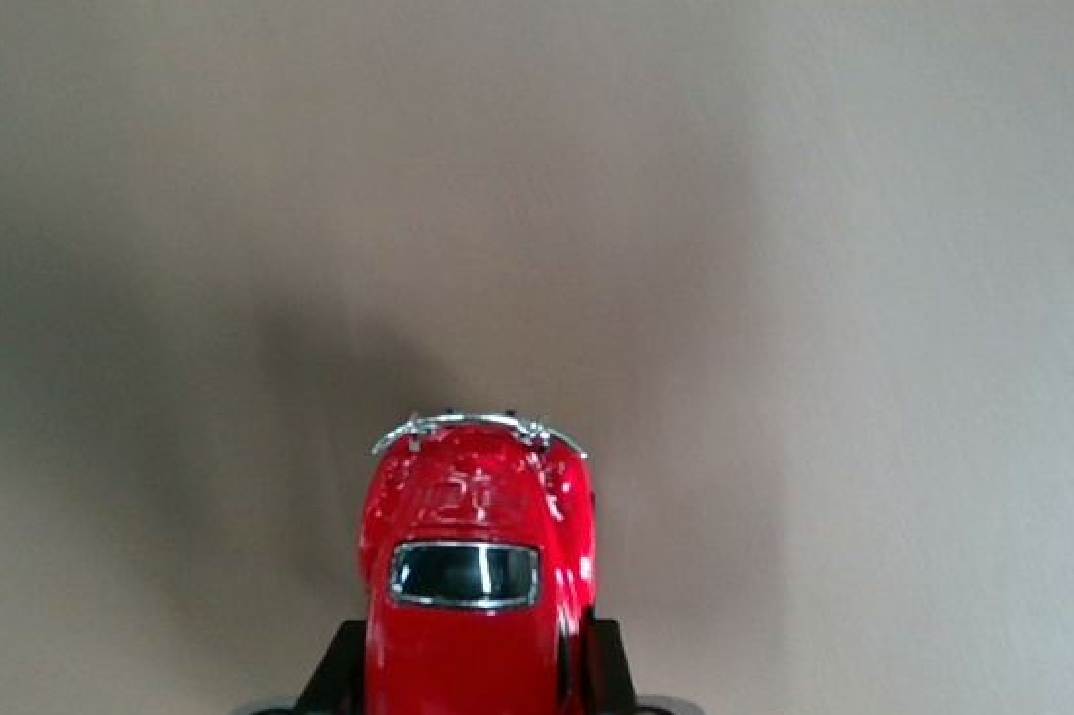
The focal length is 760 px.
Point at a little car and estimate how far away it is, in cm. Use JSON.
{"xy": [476, 550], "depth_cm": 12.5}
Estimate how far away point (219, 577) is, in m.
0.18
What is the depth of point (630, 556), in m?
0.16
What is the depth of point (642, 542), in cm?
16.2
